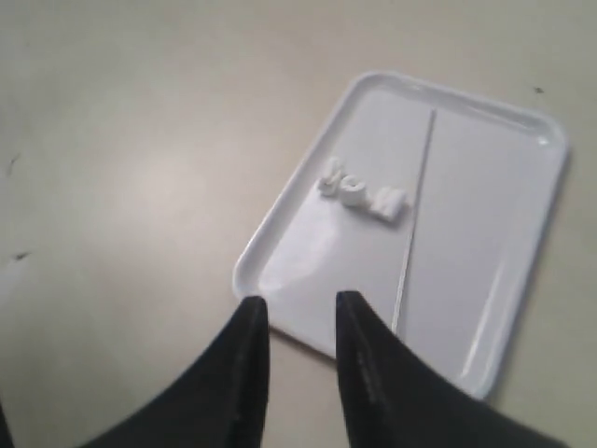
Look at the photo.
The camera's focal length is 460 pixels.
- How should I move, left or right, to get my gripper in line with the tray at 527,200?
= right
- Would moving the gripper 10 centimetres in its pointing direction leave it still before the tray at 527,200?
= yes
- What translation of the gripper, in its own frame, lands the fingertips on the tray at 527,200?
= right by 18.3 centimetres, then down by 5.0 centimetres, then forward by 24.1 centimetres
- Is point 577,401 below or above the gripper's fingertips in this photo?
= below
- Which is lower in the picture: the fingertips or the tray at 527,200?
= the fingertips
